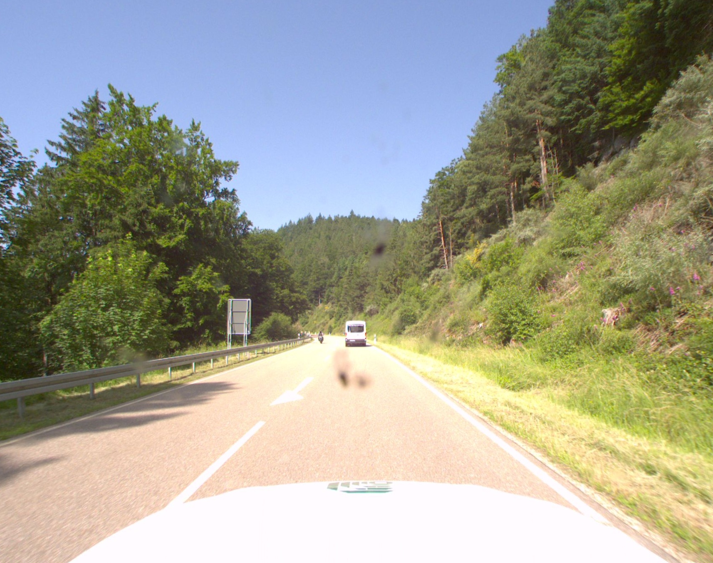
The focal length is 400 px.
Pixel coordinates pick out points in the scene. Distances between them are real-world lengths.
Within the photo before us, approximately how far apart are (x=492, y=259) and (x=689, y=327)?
66.8 ft

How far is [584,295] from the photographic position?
15489 millimetres

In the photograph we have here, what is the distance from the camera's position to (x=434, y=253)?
72.0 meters

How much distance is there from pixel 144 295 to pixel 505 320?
16.0m

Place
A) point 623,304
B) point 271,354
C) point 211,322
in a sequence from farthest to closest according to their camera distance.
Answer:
point 211,322 > point 271,354 > point 623,304

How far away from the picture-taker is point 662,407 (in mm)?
6439

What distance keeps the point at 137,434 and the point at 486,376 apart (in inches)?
398

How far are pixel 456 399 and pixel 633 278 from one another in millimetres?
6055

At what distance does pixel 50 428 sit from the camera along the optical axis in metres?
6.50

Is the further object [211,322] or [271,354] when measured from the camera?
[211,322]

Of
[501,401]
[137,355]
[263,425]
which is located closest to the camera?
[263,425]

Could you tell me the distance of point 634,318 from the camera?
37.7 ft

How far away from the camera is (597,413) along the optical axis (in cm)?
689

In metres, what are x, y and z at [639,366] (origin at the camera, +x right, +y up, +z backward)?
(6.53, -1.95, -9.20)

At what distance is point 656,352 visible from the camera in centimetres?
891

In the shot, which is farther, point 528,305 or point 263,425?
point 528,305

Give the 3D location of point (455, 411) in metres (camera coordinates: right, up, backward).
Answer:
(1.85, -2.41, -7.35)

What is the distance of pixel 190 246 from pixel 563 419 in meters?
38.3

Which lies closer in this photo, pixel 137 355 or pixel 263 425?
pixel 263 425

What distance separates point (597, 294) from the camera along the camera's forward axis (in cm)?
1401

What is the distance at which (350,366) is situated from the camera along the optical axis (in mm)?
16847

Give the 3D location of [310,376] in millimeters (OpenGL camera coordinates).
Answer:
(-1582, -3204, -13415)

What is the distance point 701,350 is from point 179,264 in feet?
147
